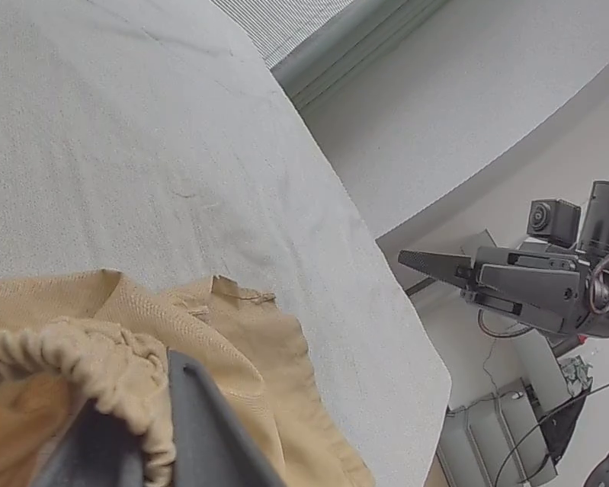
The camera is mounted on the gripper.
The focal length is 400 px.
> the depth at pixel (193, 332)?
Maybe 0.192 meters.
> Tell me the distance between pixel (493, 190) and pixel (82, 11).
Looks like 2.558 meters.
> Estimate the distance between the camera and pixel (431, 411).
Depth: 0.814 meters.
> In this picture, how far from the camera is pixel (506, 213)?
Maybe 2.481 meters.
> What's the range from the camera to pixel (82, 11)?
The camera is 0.369 meters from pixel (82, 11).
> Find which of pixel (227, 2) and pixel (493, 190) lies farther from the camera.
I think pixel (493, 190).
> does pixel (50, 46) exceed 0.13 meters in distance from the camera
Yes.
